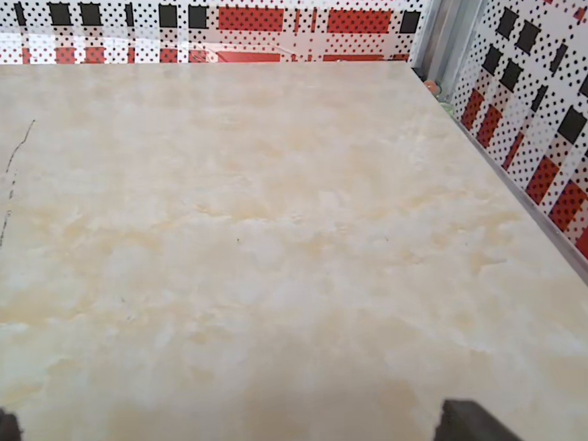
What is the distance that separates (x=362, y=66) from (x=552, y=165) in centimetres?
19.6

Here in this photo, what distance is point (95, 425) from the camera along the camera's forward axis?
0.652 ft

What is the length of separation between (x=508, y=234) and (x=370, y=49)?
0.887ft

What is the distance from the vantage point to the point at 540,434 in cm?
23.8

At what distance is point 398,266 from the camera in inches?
11.81

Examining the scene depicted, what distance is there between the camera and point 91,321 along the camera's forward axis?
233 mm

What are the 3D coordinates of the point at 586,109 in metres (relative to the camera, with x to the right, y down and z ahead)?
(0.224, -0.083, 0.392)

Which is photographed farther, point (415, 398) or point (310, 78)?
point (310, 78)

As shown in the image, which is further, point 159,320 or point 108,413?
point 159,320

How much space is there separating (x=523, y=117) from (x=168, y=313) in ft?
1.23

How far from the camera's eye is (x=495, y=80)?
48.2 centimetres

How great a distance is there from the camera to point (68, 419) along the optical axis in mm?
198

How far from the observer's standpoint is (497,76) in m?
0.48

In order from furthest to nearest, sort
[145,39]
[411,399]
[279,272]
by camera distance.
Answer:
[145,39] → [279,272] → [411,399]

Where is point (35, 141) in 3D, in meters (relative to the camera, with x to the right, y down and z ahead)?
(-0.212, -0.060, 0.337)

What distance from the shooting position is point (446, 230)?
0.33 metres

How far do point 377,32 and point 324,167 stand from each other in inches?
8.93

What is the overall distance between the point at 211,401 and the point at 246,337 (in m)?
0.04

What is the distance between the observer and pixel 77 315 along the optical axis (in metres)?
0.23

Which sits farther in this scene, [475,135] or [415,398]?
[475,135]

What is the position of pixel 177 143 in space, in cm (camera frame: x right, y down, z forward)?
(-9.7, -5.9, 35.9)

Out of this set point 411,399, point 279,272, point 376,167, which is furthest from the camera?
point 376,167

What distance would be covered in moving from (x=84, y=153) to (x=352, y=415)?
0.846 feet
